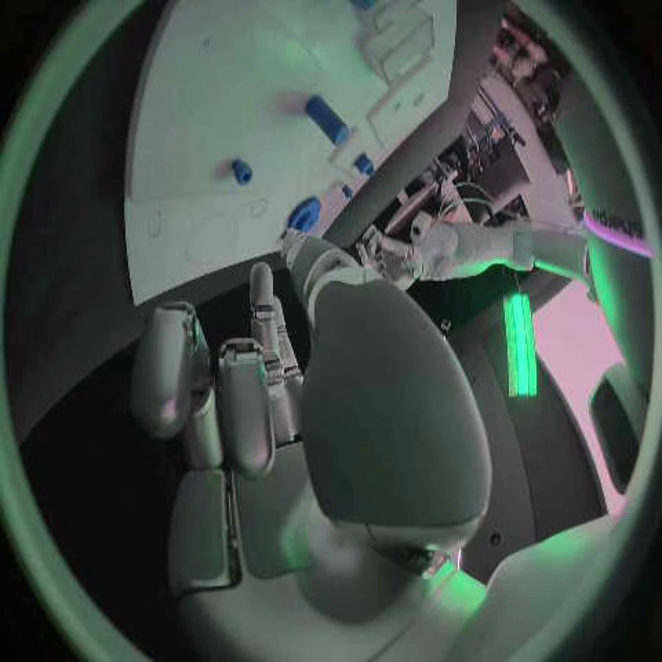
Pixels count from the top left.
- proximity winner point x=186, y=204 vs point x=232, y=186: Point x=186, y=204
- closest to lens, point x=236, y=166 or point x=384, y=149: Point x=236, y=166
- camera range to point x=186, y=196: 10.6 cm
- camera range to point x=364, y=184: 34.4 cm
- distance from point x=186, y=196 to point x=264, y=164: 7.5 cm
- point x=186, y=204 ↔ point x=232, y=186 distance: 4.4 cm
- distance between point x=236, y=166 and point x=364, y=184: 31.4 cm
- point x=264, y=164 depth from viewpoint: 14.3 cm
